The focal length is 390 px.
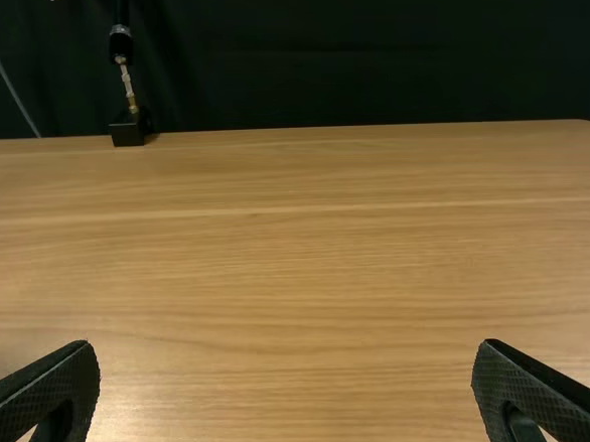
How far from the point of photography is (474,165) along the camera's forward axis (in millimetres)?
499

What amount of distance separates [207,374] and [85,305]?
12.7 centimetres

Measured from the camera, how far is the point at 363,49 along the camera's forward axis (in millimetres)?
648

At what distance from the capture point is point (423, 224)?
39.4cm

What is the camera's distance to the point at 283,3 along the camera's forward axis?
0.610 meters

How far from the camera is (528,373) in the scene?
74 millimetres

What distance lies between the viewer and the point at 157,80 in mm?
676

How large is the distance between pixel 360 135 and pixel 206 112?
295 mm

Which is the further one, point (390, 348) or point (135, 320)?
point (135, 320)

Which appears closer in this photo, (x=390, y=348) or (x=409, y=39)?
(x=390, y=348)

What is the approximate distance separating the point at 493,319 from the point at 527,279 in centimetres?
6.2

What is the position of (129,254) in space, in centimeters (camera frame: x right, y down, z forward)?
(-15.6, 3.1, 36.2)

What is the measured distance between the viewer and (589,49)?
652 millimetres

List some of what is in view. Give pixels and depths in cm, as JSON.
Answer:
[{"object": "dark curtain", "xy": [370, 52], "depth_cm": 65.0}]

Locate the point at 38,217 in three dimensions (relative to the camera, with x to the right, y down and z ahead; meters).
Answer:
(-0.281, -0.003, 0.416)

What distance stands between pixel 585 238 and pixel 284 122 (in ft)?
1.618

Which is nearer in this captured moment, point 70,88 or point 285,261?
point 285,261

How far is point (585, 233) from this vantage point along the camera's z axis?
381 millimetres
